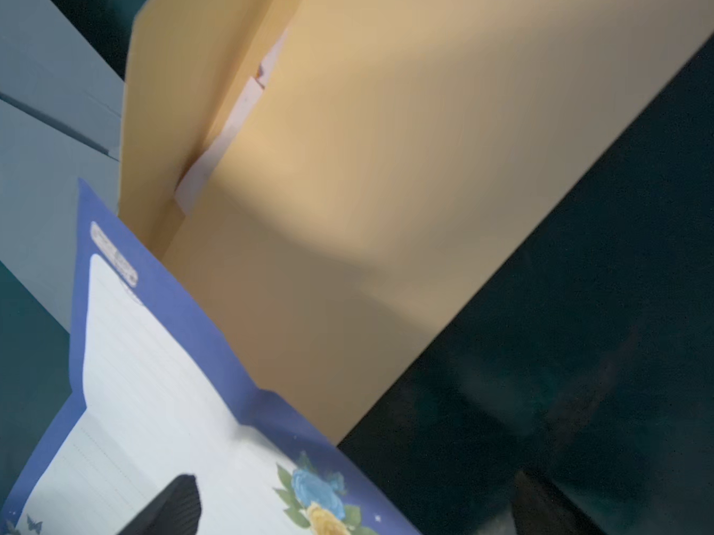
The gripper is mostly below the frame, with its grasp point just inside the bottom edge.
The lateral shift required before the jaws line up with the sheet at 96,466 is 5.2 inches to the left.
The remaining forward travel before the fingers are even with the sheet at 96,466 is 2.6 inches.
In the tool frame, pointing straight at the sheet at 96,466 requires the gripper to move down.
